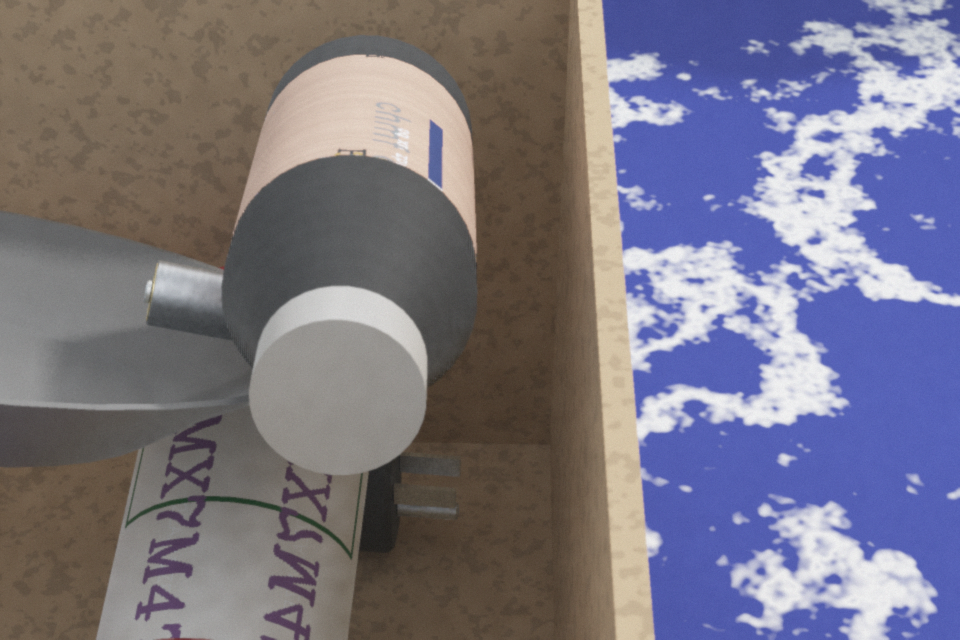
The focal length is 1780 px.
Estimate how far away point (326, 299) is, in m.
0.301
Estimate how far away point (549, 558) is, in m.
0.495
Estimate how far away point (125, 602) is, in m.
0.391
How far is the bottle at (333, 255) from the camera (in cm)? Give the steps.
Physical span ≈ 4.6 cm
Endpoints: (228, 255), (476, 255)
Apparent span = 476 - 228 = 248 px
Depth = focal length * physical span / apparent span = 1780 * 4.6 / 248 = 33.0 cm
